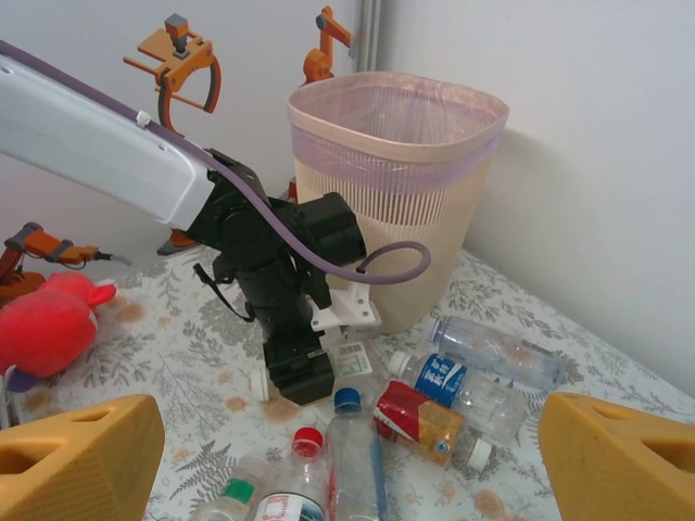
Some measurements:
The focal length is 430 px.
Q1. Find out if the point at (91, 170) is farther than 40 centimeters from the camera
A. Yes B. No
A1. B

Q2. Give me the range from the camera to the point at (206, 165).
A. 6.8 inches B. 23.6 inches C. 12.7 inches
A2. C

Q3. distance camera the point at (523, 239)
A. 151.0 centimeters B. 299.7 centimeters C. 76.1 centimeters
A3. C

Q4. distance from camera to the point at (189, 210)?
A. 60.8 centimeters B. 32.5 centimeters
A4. B

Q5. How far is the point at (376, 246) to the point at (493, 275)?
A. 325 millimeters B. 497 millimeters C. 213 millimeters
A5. A

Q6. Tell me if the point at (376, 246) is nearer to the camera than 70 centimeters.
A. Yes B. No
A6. A

